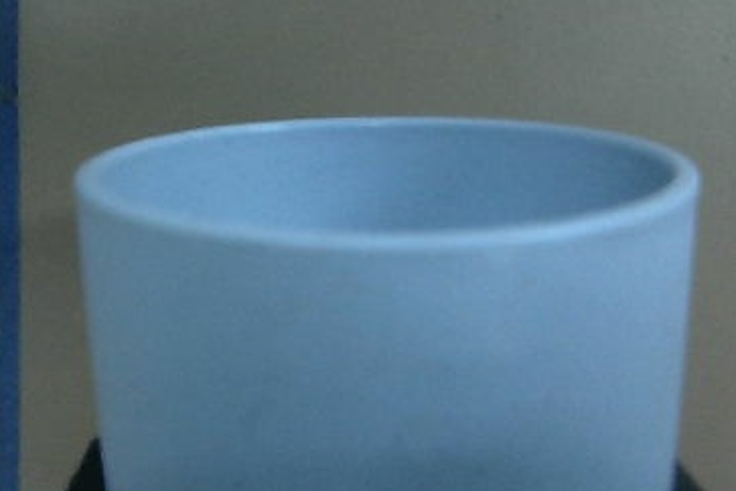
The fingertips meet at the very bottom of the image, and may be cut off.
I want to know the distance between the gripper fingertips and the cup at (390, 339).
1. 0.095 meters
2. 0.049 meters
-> 2. 0.049 meters
